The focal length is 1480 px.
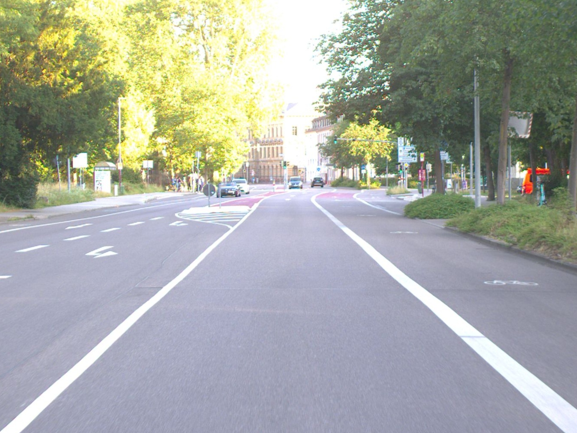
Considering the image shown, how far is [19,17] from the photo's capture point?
205ft

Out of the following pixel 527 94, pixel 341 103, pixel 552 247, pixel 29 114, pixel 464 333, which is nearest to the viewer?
pixel 464 333

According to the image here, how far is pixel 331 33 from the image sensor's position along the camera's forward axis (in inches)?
2435

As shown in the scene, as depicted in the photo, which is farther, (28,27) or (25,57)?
(25,57)

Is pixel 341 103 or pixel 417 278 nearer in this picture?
pixel 417 278

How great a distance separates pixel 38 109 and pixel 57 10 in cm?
545

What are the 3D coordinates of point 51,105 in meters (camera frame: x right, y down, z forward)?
(-11.32, -5.25, 70.61)

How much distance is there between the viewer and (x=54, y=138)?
75784 millimetres

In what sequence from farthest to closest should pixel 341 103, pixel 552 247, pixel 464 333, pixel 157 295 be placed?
pixel 341 103
pixel 552 247
pixel 157 295
pixel 464 333

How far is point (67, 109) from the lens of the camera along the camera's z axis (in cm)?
7112

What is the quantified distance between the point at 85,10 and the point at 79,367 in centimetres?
6431

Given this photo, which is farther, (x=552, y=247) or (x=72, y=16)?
(x=72, y=16)

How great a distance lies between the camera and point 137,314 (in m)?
15.6

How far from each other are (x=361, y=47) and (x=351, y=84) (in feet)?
11.4

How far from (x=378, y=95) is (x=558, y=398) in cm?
4910

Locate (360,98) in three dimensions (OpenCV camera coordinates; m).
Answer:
(2.83, -4.62, 58.21)

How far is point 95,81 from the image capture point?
72680 millimetres

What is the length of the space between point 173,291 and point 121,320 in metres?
3.98

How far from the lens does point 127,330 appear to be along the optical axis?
14.2 metres

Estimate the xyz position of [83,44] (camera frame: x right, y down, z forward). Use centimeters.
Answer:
(-1017, -844, 7326)

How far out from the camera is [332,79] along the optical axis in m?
60.7

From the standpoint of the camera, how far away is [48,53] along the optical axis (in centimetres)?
7231

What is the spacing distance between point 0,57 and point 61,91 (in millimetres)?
3671
